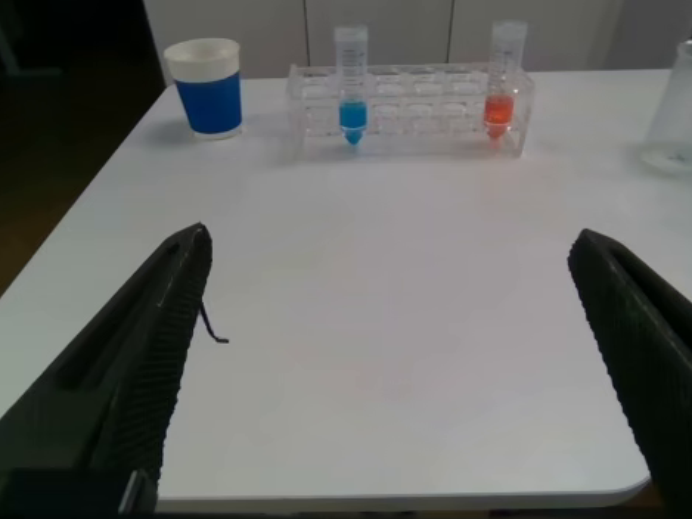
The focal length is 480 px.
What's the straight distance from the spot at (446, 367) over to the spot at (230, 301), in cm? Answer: 15.7
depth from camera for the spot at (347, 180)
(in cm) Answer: 46.5
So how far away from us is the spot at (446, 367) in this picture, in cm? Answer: 29.7
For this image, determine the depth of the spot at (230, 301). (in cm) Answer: 34.4
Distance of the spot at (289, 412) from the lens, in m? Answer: 0.277
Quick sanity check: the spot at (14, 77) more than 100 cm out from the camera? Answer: yes
